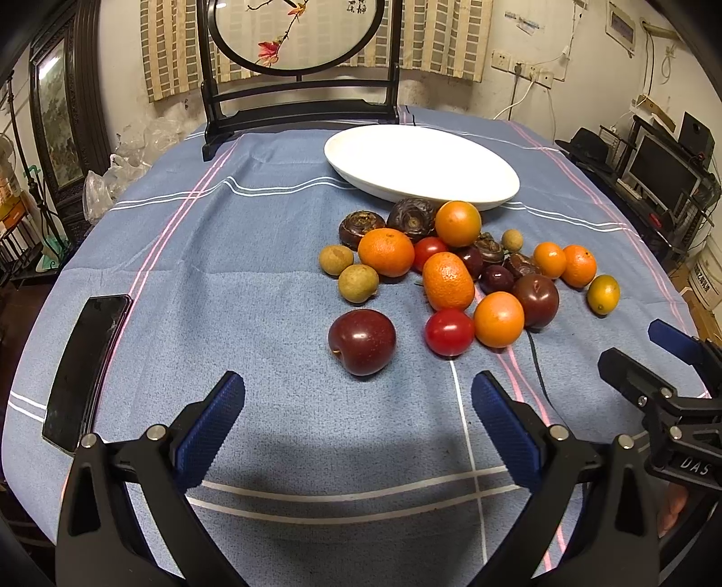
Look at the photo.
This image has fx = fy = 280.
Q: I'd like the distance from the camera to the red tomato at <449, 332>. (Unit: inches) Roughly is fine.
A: 6 in.
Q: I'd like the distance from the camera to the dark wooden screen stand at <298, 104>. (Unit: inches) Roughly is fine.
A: 16 in.
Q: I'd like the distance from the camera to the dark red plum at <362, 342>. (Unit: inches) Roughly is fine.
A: 6 in.
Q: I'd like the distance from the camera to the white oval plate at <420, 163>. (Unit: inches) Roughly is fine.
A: 14 in.
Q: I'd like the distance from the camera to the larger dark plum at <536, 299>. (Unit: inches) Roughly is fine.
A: 7 in.
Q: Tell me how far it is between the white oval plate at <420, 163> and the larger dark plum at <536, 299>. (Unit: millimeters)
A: 267 mm.
